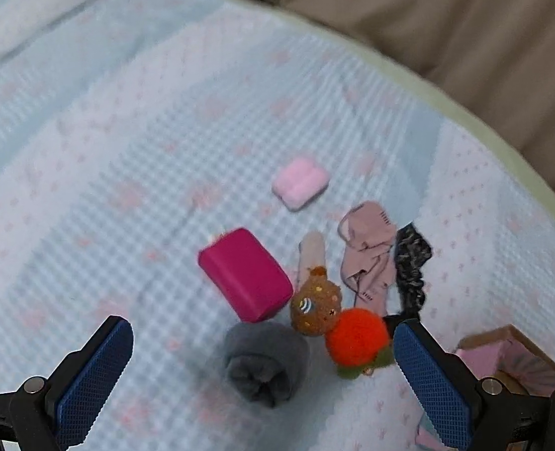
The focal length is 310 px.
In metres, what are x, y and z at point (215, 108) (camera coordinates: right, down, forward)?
(-0.101, -0.195, 0.482)

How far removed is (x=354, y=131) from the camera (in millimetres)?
510

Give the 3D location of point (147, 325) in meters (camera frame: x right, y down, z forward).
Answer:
(-0.140, 0.107, 0.300)

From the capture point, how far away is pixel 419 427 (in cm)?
29.1

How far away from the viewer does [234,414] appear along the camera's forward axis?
27.1cm

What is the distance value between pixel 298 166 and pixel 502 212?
42.6 cm

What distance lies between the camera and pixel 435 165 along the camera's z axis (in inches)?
20.20

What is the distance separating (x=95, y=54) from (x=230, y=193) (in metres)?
0.51

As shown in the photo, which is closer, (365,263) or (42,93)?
(365,263)

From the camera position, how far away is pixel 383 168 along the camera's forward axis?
0.48 meters

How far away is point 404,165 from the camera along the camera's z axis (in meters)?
0.49

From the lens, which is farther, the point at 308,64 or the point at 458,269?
the point at 308,64

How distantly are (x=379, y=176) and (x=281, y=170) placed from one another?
0.16m

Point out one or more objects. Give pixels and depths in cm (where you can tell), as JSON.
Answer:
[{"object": "brown plush", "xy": [315, 309], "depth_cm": 31.8}, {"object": "grey rolled sock", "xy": [267, 364]}, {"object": "orange pompom", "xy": [358, 339], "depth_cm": 30.4}, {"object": "pink sock", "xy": [368, 254], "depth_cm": 38.4}, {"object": "magenta block", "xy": [247, 274], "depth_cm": 31.1}, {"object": "dark scrunchie", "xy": [410, 264], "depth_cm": 39.2}]

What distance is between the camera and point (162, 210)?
1.225 feet

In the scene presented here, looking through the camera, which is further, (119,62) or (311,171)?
(119,62)

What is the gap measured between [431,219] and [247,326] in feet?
1.08

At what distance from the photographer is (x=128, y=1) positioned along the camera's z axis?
68.5 centimetres
